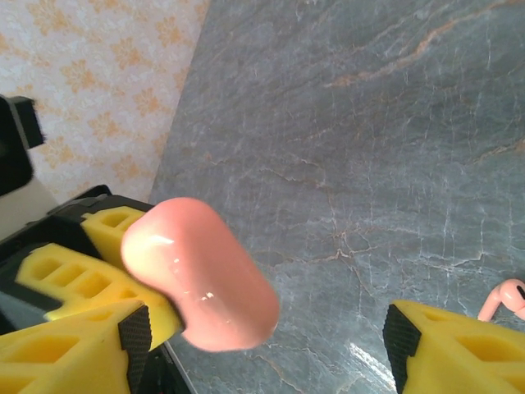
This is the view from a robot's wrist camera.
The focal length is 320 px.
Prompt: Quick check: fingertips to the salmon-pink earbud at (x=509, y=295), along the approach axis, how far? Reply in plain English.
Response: Looks like 63 mm.

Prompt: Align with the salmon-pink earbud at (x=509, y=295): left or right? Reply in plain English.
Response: Right, judging by the image.

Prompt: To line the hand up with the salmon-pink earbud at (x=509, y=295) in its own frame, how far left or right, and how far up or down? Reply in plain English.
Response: It's 132 mm to the right and 52 mm down.

